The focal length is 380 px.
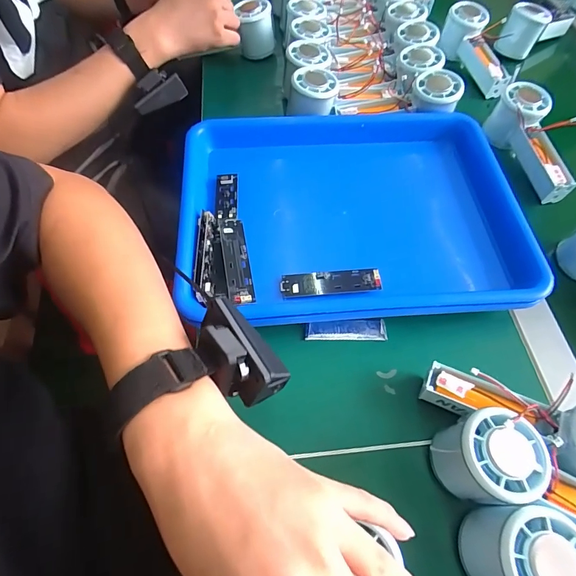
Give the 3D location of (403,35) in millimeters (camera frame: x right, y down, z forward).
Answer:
(155, -338, 510)

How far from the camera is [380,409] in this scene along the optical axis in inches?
12.60

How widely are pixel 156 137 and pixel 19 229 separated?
0.383m

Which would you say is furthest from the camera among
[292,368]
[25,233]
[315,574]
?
[292,368]

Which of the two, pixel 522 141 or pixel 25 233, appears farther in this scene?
pixel 522 141

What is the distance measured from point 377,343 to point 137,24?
466mm

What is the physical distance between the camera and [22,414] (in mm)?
297

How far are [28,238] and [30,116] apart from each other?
295 millimetres

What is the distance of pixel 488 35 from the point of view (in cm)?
54.1

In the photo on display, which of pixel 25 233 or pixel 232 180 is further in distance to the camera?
pixel 232 180

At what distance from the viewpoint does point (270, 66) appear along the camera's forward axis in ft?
1.923

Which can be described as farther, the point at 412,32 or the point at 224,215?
the point at 412,32

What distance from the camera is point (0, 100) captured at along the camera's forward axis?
42.9 centimetres

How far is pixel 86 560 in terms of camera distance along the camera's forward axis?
318 mm

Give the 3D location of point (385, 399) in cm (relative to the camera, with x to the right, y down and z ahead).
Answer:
(8.3, 9.5, 32.4)

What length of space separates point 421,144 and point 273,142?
176 mm

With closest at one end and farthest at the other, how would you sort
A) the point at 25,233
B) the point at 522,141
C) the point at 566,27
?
the point at 25,233, the point at 522,141, the point at 566,27

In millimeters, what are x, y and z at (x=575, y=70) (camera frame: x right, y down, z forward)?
(534, -405, 709)

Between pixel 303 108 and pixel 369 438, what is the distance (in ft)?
1.229

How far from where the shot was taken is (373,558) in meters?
0.195

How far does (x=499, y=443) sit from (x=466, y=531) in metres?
0.072

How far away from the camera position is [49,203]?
26.3cm

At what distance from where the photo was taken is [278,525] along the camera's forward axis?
0.568 ft
